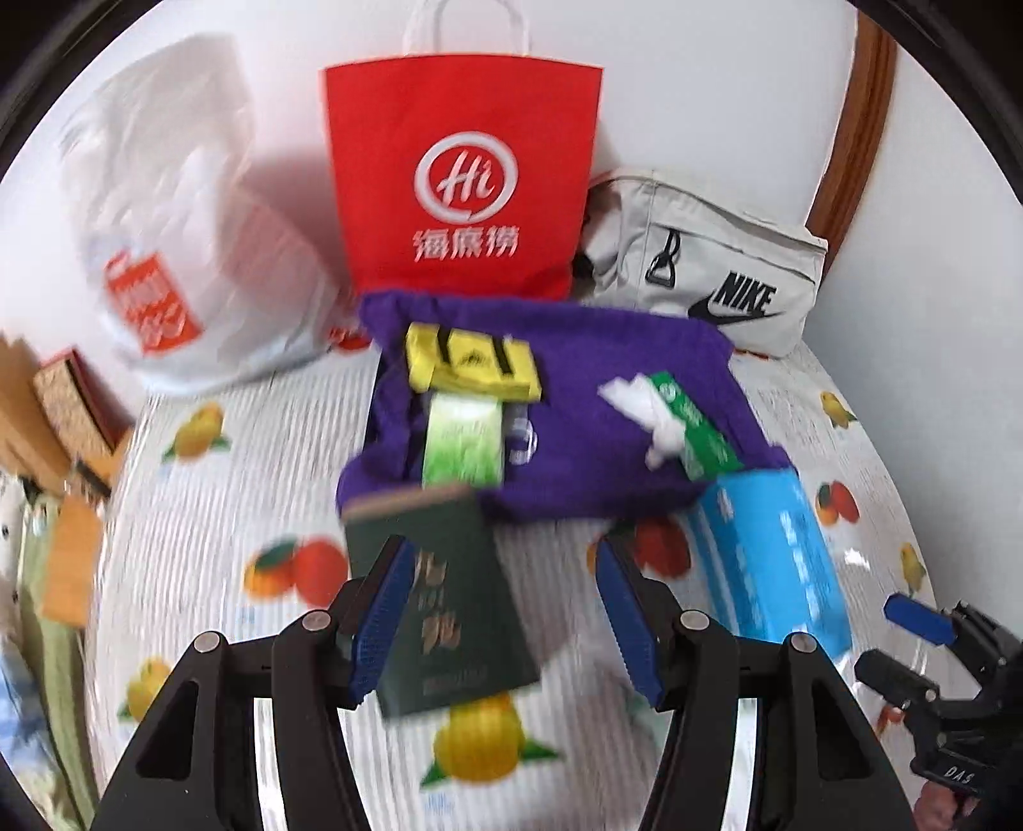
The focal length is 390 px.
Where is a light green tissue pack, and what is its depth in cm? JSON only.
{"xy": [463, 425], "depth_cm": 27.5}
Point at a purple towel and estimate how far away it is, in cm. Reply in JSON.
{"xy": [587, 468], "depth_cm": 29.5}
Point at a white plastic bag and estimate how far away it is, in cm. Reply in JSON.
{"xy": [211, 293], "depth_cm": 21.8}
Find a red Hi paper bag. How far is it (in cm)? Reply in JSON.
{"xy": [463, 157], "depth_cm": 25.9}
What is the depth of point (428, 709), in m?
0.147
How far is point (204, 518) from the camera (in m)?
0.246
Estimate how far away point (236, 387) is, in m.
0.324
